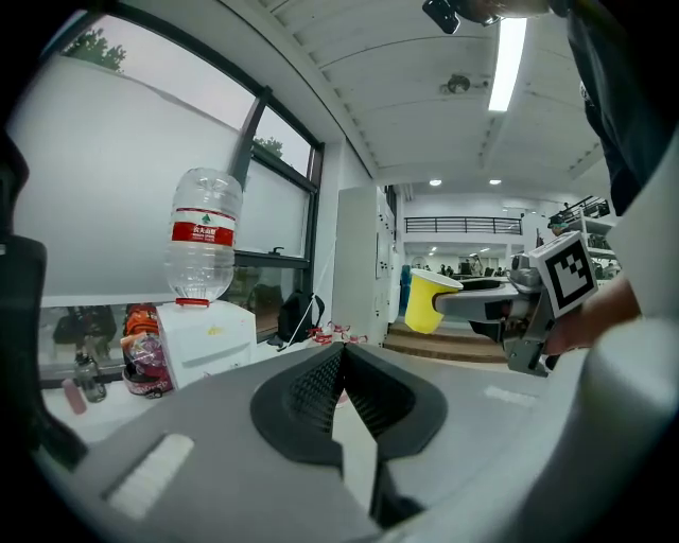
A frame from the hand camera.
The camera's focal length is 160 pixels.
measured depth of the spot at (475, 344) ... 1.61 m
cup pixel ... (428, 300)
